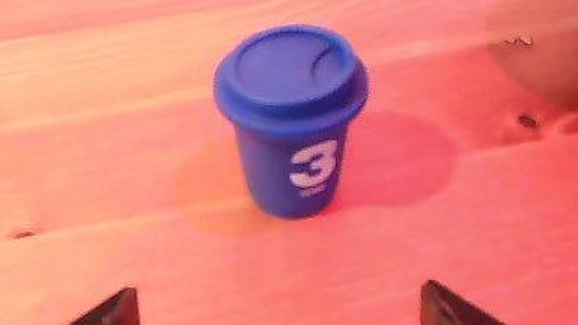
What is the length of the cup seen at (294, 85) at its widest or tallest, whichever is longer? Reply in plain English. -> About 4.5 cm.
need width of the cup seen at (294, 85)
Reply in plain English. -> Approximately 3.1 cm.
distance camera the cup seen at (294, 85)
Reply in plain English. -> Roughly 15.0 cm.
